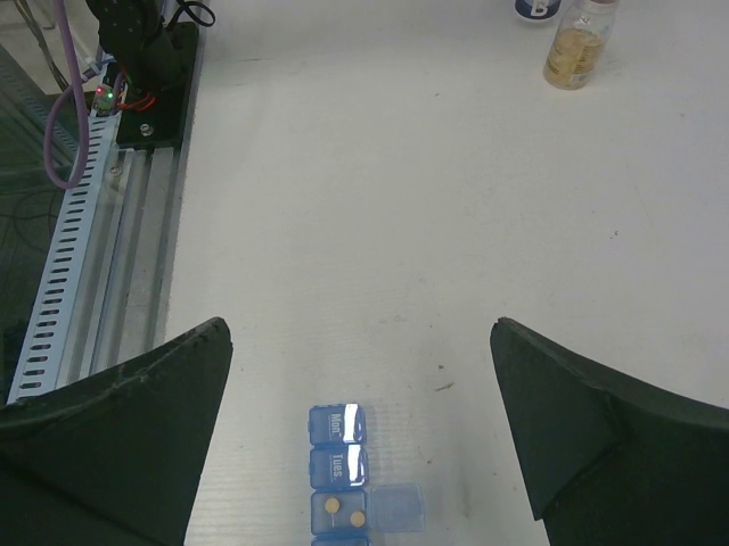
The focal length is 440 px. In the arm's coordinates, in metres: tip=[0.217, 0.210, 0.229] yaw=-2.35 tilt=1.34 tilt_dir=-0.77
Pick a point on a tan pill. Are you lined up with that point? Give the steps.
Tan pill: at (333, 505)
Spot straight below the gripper: (376, 422)
Gap right in the image ≈ -0.030 m
Gap up in the image ≈ -0.058 m
Image right, in the arm's axes = (cos(yaw), sin(yaw)) = (cos(-2.35), sin(-2.35)) = (-0.703, -0.711)
Image up, in the arm's axes = (-sin(yaw), cos(yaw)) = (0.711, -0.703)
Move = gap right * image right + gap up * image up = -0.030 * (-0.703, -0.711) + (-0.058) * (0.711, -0.703) = (-0.020, 0.062) m
Goal = tip + move = (0.217, 0.210) + (-0.020, 0.062) = (0.197, 0.272) m
Length of the move = sqrt((-0.020)^2 + 0.062^2) = 0.065 m
Lined up (within 0.02 m)? 0.065 >= 0.02, so no
